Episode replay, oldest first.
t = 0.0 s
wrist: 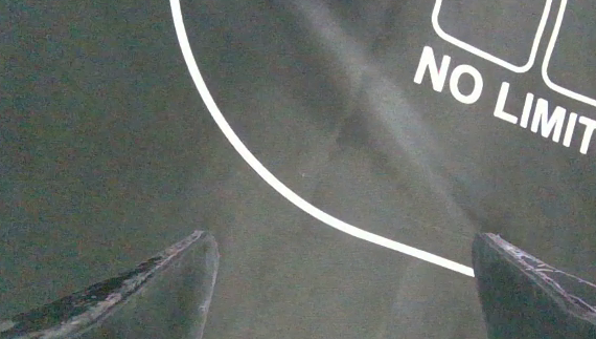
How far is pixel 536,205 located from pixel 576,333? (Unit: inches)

8.2

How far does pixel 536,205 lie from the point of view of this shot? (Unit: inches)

10.2

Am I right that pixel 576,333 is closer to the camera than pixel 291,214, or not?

Yep.

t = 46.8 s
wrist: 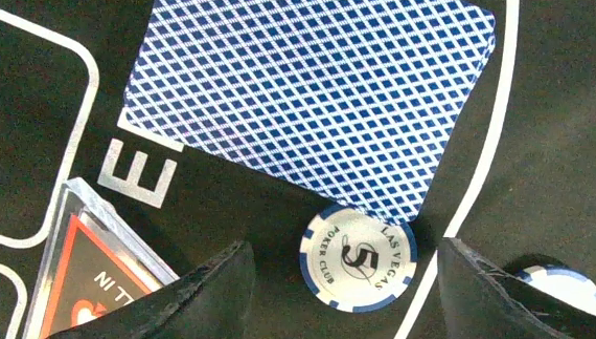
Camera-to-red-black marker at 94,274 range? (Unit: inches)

5.9

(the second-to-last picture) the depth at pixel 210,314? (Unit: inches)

9.0

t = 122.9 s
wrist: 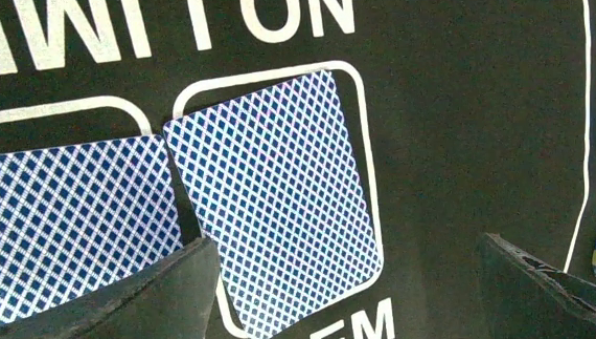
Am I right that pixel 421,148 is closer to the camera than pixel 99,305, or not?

Nope.

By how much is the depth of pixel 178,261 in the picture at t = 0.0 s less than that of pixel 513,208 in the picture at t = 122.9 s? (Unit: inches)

4.1

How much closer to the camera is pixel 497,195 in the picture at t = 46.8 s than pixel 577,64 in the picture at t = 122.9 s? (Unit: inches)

3.3

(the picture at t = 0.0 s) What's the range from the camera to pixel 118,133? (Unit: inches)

9.0

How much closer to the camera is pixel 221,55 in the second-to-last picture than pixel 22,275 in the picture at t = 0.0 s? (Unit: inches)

3.5

